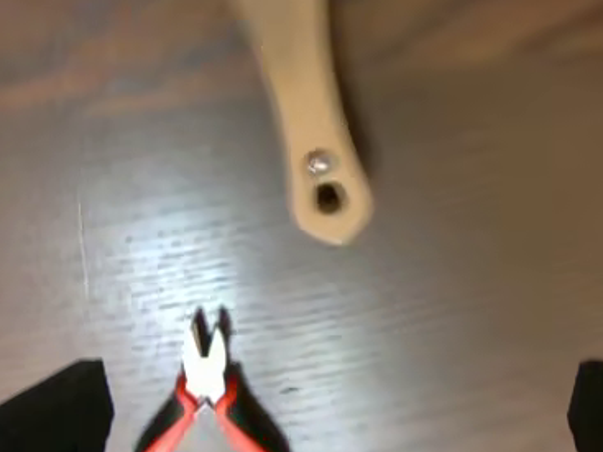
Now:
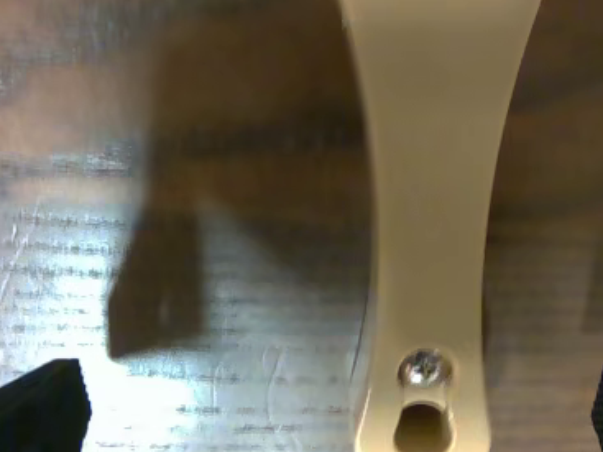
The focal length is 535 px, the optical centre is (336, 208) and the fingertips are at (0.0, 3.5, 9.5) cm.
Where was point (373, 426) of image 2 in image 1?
[301, 200]
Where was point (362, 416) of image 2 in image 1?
[293, 197]
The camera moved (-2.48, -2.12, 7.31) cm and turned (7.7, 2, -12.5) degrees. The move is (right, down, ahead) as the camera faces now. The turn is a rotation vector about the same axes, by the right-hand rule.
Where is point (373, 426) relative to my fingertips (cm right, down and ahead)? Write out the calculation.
Match in image 1: (301, 200)
Lens distortion: small
Without the rotation = (301, 200) rotated by (-7.7, -2, 12.5) degrees = (277, 262)
Shift in y = 262 - 426 = -164 px
Pixels from centre = 262 - 208 = 54 px
Depth = (focal length * move down - pixels from centre * move ahead) / shift = (535 * (-2.12) - 54 * 7.31) / (-164) = (-1134.2 - 394.74) / (-164) = -1528.94 / (-164) = 9.3 cm
Right of the camera = (x - centre x) * depth / focal length = (373 - 336) * 9.3 / 535 = 0.6 cm
Down from the camera = (y - centre y) * depth / focal length = (426 - 208) * 9.3 / 535 = 3.8 cm
From the fingertips = (right, down, depth) - fingertips = (0.6, 3.8, 9.3) - (0.0, 3.5, 9.5) = (0.6, 0.3, -0.2) cm
Between the fingers? yes
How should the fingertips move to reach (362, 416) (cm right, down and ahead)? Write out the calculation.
Match in image 1: (293, 197)
Lens distortion: small
Without the rotation = (293, 197) rotated by (-7.7, -2, 12.5) degrees = (270, 257)
Shift in y = 257 - 416 = -159 px
Pixels from centre = 257 - 208 = 49 px
Depth = (focal length * move down - pixels from centre * move ahead) / shift = (535 * (-2.12) - 49 * 7.31) / (-159) = (-1134.2 - 358.19) / (-159) = -1492.39 / (-159) = 9.4 cm
Right of the camera = (x - centre x) * depth / focal length = (362 - 336) * 9.4 / 535 = 0.5 cm
Down from the camera = (y - centre y) * depth / focal length = (416 - 208) * 9.4 / 535 = 3.7 cm
From the fingertips = (right, down, depth) - fingertips = (0.5, 3.7, 9.4) - (0.0, 3.5, 9.5) = (0.5, 0.2, -0.1) cm
Between the fingers? yes
